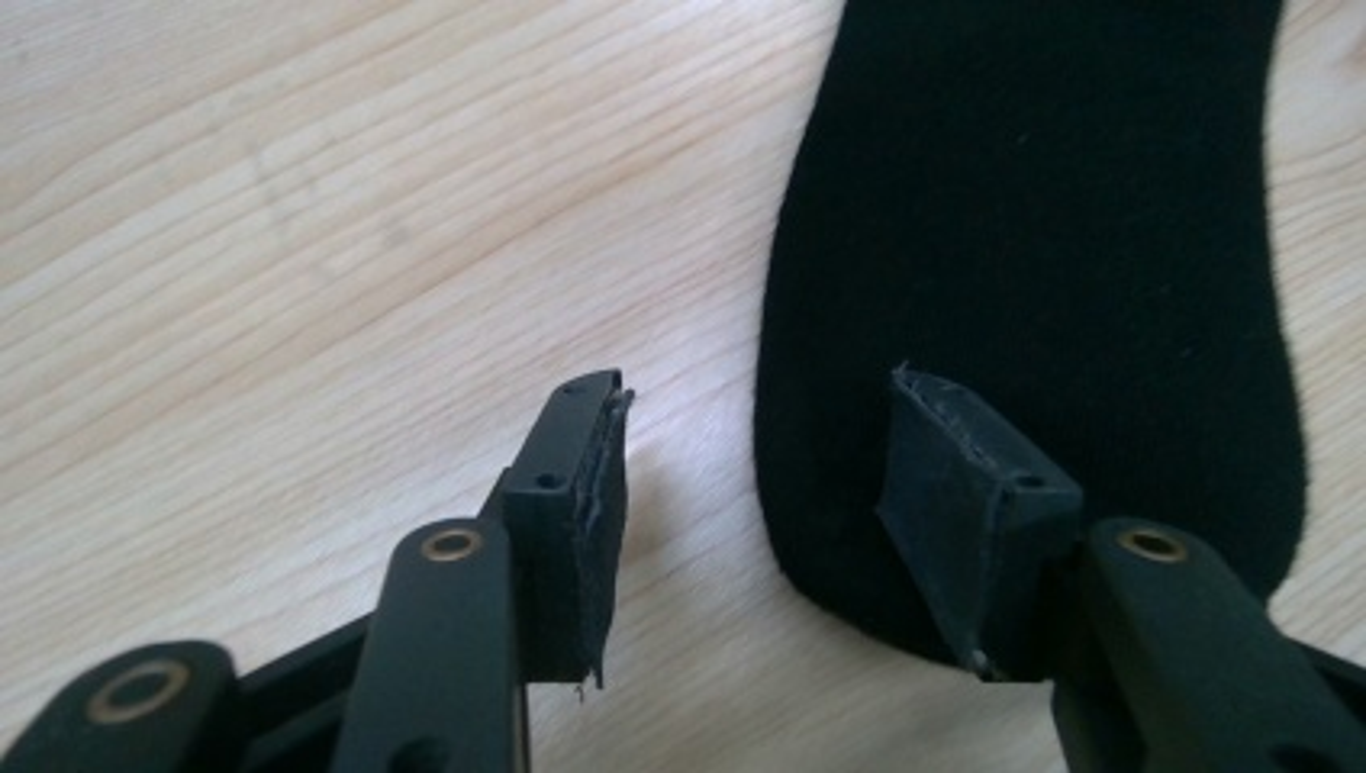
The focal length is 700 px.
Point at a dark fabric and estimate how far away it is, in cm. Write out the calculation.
Location: (1022, 249)
Edge pixels: (765, 328), (1277, 328)
Apparent span = 1277 - 765 = 512 px
Physical span ≈ 7.8 cm
Depth = focal length · physical span / apparent span = 700 · 7.8 / 512 = 10.7 cm
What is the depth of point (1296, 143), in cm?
13.1
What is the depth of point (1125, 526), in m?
0.069
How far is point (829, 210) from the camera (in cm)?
12.2
